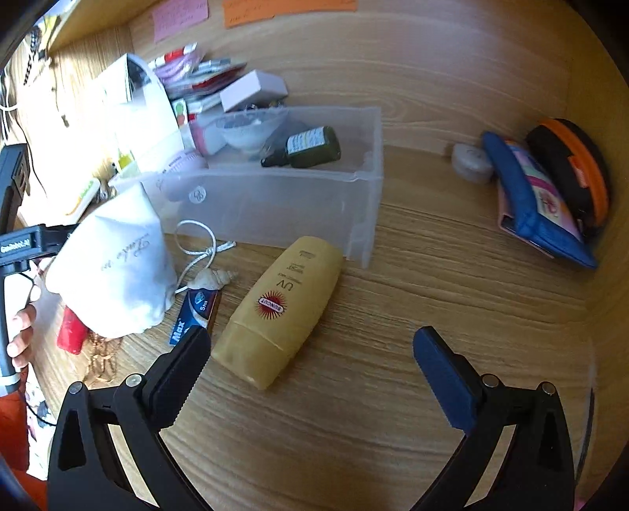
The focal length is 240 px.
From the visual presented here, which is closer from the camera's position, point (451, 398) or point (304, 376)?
point (451, 398)

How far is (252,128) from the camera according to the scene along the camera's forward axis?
274 mm

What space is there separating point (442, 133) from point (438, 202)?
0.142 m

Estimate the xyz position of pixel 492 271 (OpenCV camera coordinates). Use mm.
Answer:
(157, 8, 167)

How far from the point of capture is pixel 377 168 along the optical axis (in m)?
0.127

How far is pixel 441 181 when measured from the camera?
25.5cm

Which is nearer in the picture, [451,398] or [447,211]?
[451,398]

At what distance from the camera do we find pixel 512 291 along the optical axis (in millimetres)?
152

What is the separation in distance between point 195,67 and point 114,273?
0.326 m

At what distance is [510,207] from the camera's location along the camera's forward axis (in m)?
0.182

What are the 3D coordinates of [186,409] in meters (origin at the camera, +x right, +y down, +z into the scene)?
(-0.077, 0.092, 0.117)

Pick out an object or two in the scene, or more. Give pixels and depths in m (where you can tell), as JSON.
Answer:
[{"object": "black-orange case", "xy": [570, 173]}, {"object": "clear plastic bin", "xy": [275, 204]}, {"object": "blue packet", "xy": [197, 315], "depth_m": 0.155}, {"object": "white drawstring pouch", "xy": [114, 267], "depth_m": 0.122}, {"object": "shell", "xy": [214, 279], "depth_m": 0.172}, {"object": "dark green dropper bottle", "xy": [307, 147], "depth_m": 0.235}]

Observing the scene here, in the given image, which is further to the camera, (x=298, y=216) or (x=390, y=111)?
(x=390, y=111)

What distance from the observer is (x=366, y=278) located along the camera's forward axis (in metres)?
0.175

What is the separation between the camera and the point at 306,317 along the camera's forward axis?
13.6 centimetres

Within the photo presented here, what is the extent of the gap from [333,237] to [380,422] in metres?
0.124

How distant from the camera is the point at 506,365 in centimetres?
11.5

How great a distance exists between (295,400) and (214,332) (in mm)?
72
